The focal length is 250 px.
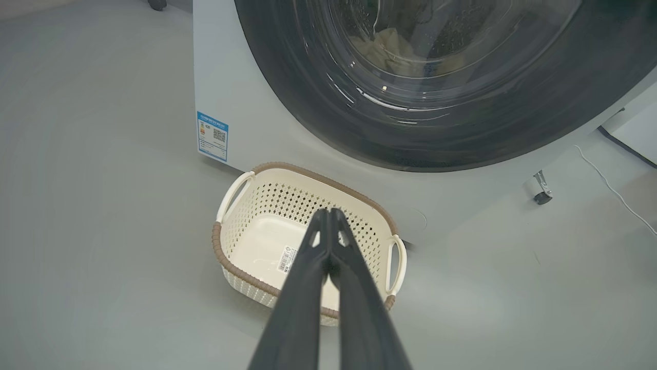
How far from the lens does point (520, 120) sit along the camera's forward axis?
31.7 centimetres

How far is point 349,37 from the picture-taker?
1.156ft

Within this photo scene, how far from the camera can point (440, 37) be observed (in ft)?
1.067

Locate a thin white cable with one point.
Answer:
(611, 188)

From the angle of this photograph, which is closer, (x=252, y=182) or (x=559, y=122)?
(x=559, y=122)

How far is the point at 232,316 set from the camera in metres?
0.427

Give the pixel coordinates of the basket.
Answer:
[246, 205]

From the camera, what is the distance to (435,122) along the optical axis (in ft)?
1.217

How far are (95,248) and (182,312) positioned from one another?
0.637ft

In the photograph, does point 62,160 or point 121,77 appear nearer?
point 62,160

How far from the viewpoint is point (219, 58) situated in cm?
40.3

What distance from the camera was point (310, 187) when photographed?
1.667 ft

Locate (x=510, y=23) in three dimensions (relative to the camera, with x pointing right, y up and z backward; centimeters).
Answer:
(22.0, 18.8, -29.0)

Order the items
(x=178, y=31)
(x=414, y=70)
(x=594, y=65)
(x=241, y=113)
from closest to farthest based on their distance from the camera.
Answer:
1. (x=594, y=65)
2. (x=414, y=70)
3. (x=241, y=113)
4. (x=178, y=31)

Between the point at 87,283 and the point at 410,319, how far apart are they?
59.7 cm

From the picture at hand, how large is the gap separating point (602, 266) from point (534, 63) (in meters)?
1.114

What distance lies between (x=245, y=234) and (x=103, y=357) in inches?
10.72

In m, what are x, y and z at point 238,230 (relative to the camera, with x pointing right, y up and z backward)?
(-0.172, -0.099, -0.478)

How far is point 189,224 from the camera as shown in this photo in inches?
19.75
